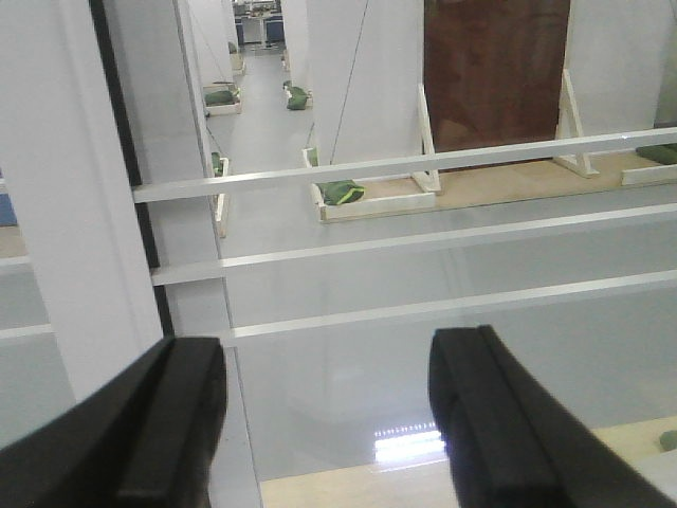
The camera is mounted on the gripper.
- Is point x=496, y=411 nearer to the camera than point x=477, y=256, or the other way round?
- point x=496, y=411
- distance camera point x=196, y=300
- about 39.9 cm
- Give me the depth of point x=342, y=270.
- about 40.1 cm
- I'd like the distance from the camera to point x=126, y=270.
- about 37.9 cm
